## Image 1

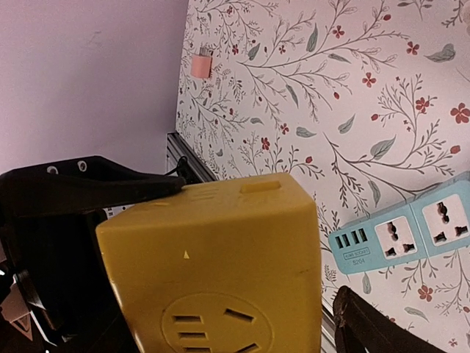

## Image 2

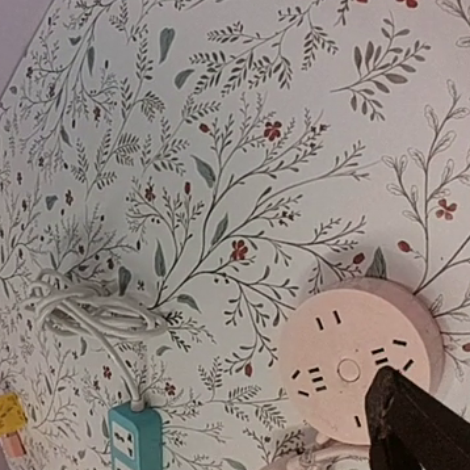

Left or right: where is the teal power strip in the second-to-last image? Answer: right
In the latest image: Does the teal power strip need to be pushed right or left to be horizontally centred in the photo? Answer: right
